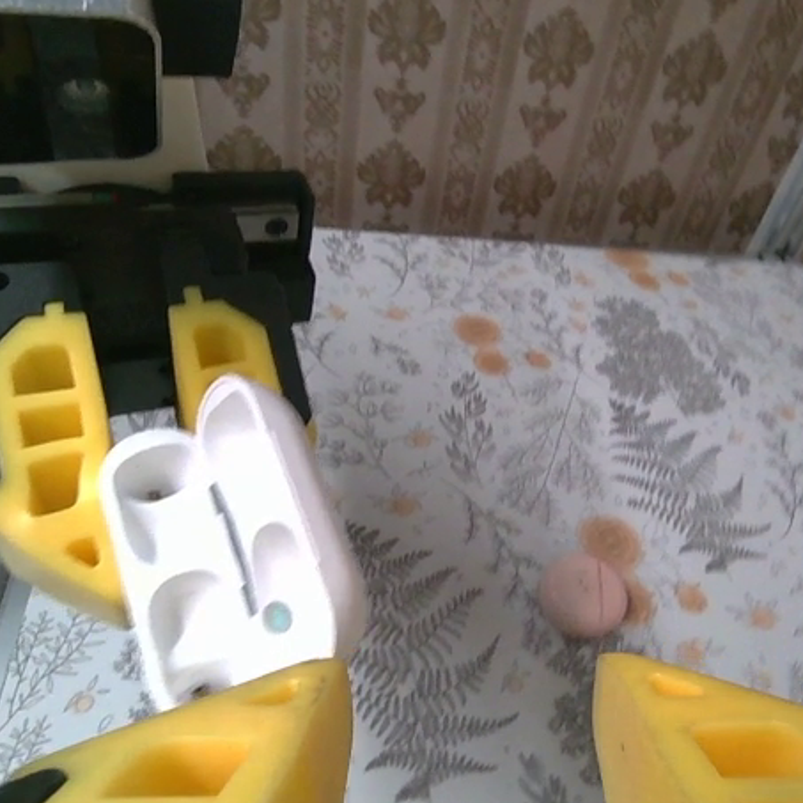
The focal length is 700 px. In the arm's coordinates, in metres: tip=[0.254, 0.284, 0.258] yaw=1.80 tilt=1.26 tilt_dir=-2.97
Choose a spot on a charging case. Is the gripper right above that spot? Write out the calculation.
Charging case: at (238, 568)
Spot straight below the gripper: below the image
Error right in the image ≈ -0.040 m
Error up in the image ≈ 0.033 m
Image right, in the arm's axes = (cos(yaw), sin(yaw)) = (cos(1.80), sin(1.80)) = (-0.227, 0.974)
Image up, in the arm's axes = (-sin(yaw), cos(yaw)) = (-0.974, -0.227)
Move = error right · image right + error up · image up = -0.040 · (-0.227, 0.974) + 0.033 · (-0.974, -0.227) = (-0.023, -0.046) m
Target = tip + move = (0.254, 0.284) + (-0.023, -0.046) = (0.231, 0.238) m
Length of the move = √((-0.023)² + (-0.046)²) = 0.051 m
Lined up (within 0.02 m)? 0.051 ≥ 0.02, so no
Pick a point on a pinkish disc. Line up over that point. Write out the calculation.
Pinkish disc: at (580, 585)
Spot straight below the gripper: below the image
Error right in the image ≈ 0.106 m
Error up in the image ≈ 0.171 m
Image right, in the arm's axes = (cos(yaw), sin(yaw)) = (cos(1.80), sin(1.80)) = (-0.227, 0.974)
Image up, in the arm's axes = (-sin(yaw), cos(yaw)) = (-0.974, -0.227)
Move = error right · image right + error up · image up = 0.106 · (-0.227, 0.974) + 0.171 · (-0.974, -0.227) = (-0.191, 0.064) m
Target = tip + move = (0.254, 0.284) + (-0.191, 0.064) = (0.063, 0.348) m
Length of the move = √((-0.191)² + 0.064²) = 0.201 m
Already lined up (within 0.02 m)? 0.201 ≥ 0.02, so no
